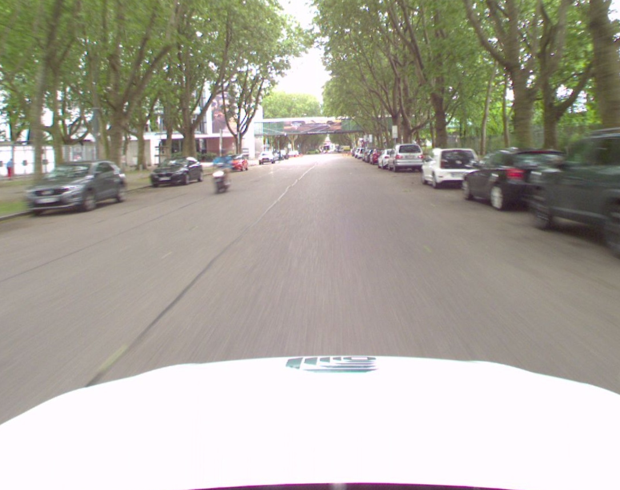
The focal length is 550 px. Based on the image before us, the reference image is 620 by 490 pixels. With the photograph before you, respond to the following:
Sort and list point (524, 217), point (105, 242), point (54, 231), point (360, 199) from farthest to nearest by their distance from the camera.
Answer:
point (360, 199)
point (54, 231)
point (524, 217)
point (105, 242)

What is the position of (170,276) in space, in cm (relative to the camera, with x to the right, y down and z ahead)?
(-169, 35, 698)

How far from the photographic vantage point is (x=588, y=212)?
8.05 metres

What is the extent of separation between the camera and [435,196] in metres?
16.0

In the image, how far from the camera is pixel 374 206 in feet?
44.8

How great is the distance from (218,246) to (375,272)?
3.08 meters

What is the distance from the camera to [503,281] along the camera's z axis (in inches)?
241

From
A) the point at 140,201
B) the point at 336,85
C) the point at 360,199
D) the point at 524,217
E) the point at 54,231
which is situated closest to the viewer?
the point at 524,217

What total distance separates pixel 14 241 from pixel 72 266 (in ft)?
13.1

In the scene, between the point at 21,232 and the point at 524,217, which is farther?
the point at 21,232

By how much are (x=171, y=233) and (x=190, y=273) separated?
3805mm

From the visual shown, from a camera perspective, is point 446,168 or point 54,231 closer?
point 54,231

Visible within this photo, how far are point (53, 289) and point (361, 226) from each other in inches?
220

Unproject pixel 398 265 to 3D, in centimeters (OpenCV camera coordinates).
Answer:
(112, 23, 710)

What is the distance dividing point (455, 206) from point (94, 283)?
9.11m

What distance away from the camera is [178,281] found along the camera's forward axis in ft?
22.2

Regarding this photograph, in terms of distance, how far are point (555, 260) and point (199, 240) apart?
5618 millimetres

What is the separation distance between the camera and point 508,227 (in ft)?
32.3

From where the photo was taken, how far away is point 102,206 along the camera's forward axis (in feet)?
59.4

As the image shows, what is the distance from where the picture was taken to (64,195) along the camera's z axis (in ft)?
52.8

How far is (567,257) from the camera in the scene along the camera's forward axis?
7.29 meters

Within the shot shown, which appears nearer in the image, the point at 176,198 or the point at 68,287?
the point at 68,287

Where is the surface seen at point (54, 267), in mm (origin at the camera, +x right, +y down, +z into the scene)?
(-3604, 281, 8113)
